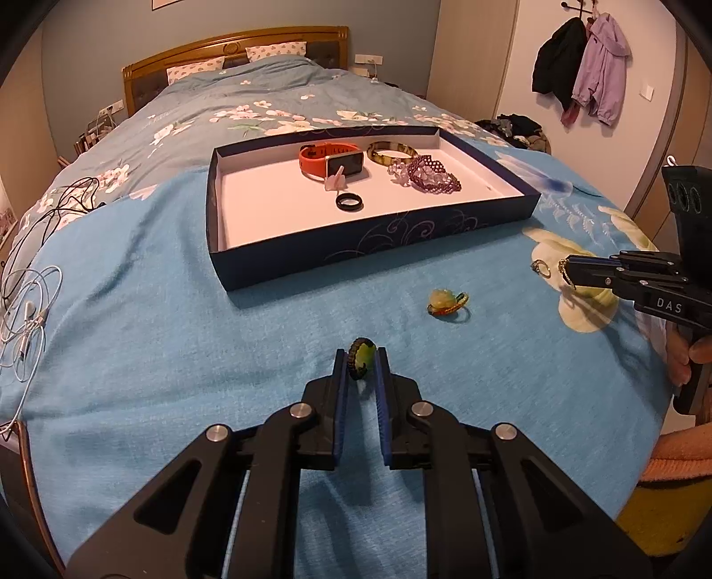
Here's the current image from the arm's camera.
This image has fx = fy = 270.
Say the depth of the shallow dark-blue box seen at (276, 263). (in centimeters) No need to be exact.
16
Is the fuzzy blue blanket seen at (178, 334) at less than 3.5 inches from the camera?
nope
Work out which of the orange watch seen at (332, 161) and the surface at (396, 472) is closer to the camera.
surface at (396, 472)
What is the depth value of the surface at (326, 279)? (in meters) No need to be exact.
0.17
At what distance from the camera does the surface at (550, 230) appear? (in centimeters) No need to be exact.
24
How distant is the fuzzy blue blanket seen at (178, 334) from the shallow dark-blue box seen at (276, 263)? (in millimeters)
74
